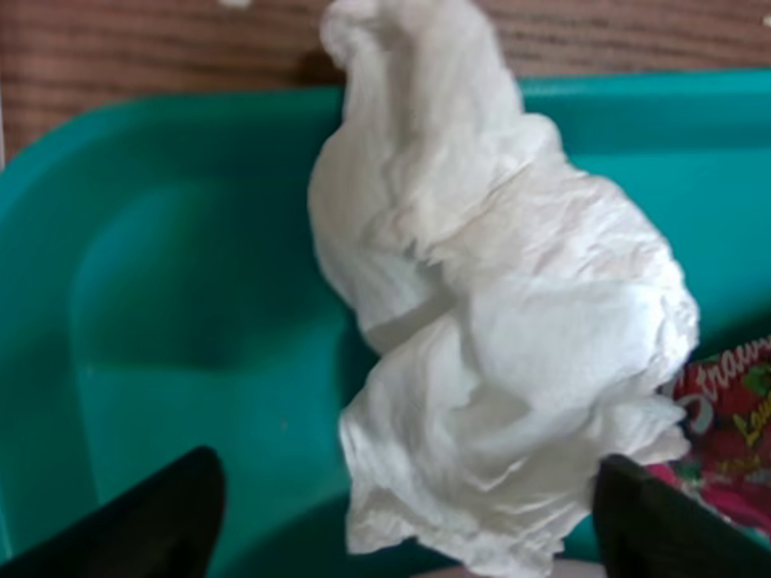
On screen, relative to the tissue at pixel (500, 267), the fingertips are lower.
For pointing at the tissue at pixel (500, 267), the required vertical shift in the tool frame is up.
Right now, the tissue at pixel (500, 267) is 4 cm from the gripper tips.
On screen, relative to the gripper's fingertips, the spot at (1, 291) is higher.
